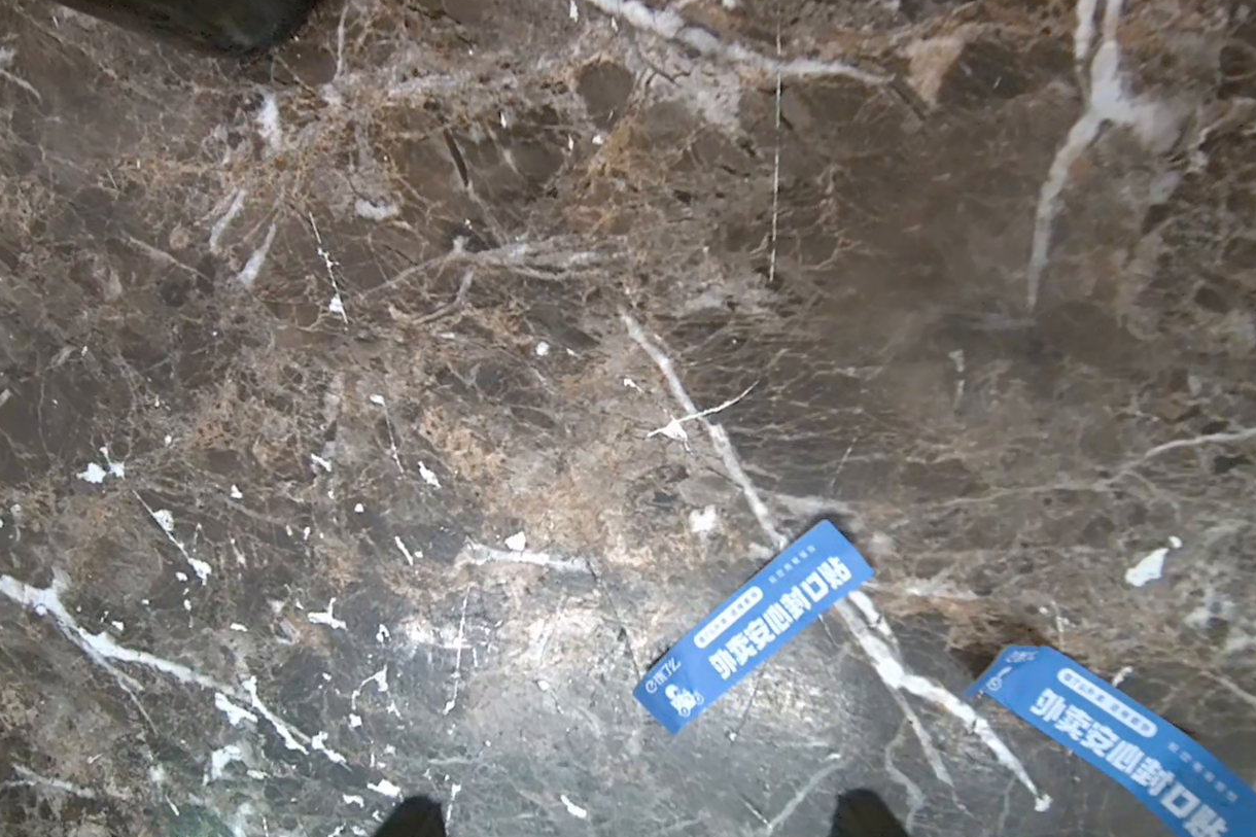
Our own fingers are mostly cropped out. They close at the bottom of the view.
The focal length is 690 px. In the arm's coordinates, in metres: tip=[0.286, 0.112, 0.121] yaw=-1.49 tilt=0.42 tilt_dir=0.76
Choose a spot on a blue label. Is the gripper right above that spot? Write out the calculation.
Blue label: pixel (815, 571)
Going straight down, the gripper lands at: (745, 569)
Gap right in the picture ≈ 0.019 m
Gap up in the picture ≈ 0.001 m
Picture right, in the arm's axes = (cos(yaw), sin(yaw)) = (cos(-1.49), sin(-1.49)) = (0.081, -0.997)
Picture up, in the arm's axes = (-sin(yaw), cos(yaw)) = (0.997, 0.081)
Move = gap right · picture right + gap up · picture up = 0.019 · (0.081, -0.997) + 0.001 · (0.997, 0.081) = (0.003, -0.019) m
New position = tip + move = (0.286, 0.112) + (0.003, -0.019) = (0.289, 0.093) m
Distance to move = √(0.003² + (-0.019)²) = 0.019 m
Lined up (within 0.02 m)? 0.019 < 0.02, so yes
